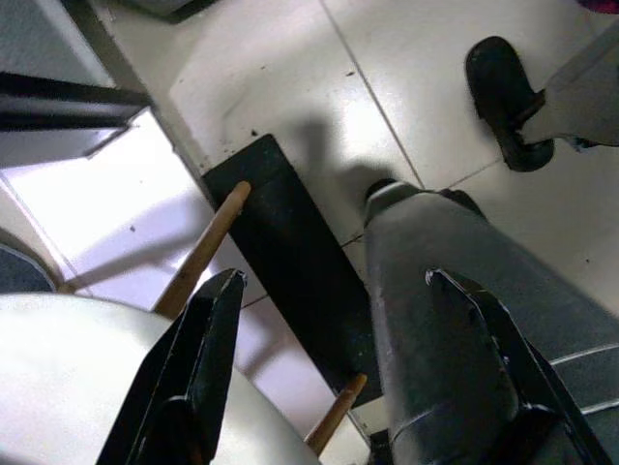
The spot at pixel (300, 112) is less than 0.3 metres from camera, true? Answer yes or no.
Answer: no
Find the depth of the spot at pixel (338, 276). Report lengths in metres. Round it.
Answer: 0.64 metres
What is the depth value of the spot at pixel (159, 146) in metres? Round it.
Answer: 0.60 metres
